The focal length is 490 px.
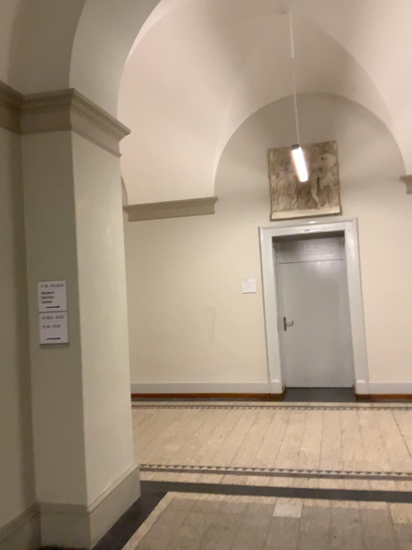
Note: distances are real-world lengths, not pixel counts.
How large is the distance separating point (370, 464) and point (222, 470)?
1.31 meters

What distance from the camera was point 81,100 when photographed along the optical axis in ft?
11.7

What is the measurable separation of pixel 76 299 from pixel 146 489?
73.1 inches

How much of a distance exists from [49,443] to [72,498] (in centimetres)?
38

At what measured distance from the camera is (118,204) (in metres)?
4.08

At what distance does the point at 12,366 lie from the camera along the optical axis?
10.6 ft

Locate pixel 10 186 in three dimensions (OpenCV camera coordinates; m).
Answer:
(-1.31, -0.59, 3.27)

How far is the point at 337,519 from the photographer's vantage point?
11.3 feet

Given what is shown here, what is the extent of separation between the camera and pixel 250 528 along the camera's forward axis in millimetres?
3369

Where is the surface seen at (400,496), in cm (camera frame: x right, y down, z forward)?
(147, 167, 374)

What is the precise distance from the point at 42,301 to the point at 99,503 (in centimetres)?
143

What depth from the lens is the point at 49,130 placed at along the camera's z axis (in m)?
3.34

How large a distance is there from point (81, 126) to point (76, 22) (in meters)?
0.70

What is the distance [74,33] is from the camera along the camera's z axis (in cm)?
337

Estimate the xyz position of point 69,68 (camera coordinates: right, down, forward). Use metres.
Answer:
(-0.95, -1.44, 3.39)

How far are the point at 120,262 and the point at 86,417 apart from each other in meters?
1.25

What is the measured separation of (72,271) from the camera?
10.7 ft

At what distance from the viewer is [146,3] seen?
3.83 metres
